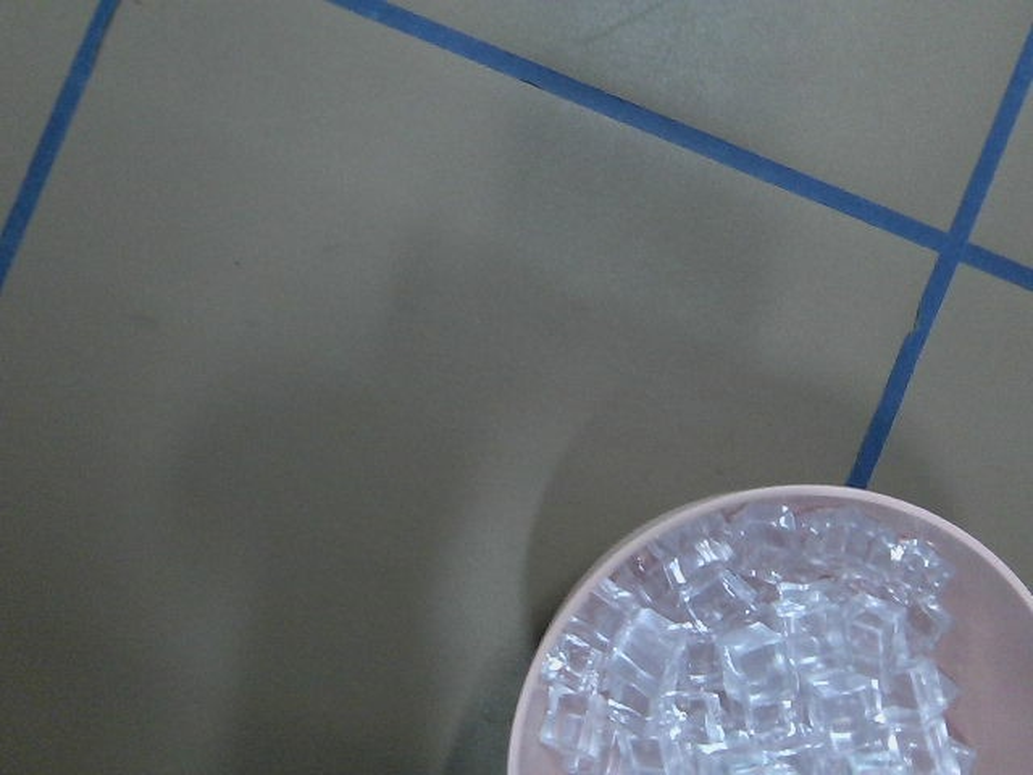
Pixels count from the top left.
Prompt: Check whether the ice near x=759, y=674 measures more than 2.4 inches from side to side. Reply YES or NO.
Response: NO

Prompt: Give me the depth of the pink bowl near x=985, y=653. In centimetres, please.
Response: 29.1 centimetres

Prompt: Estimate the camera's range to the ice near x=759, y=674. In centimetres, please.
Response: 29.1 centimetres

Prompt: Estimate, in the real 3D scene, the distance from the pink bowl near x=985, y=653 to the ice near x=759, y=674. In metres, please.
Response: 0.089 metres

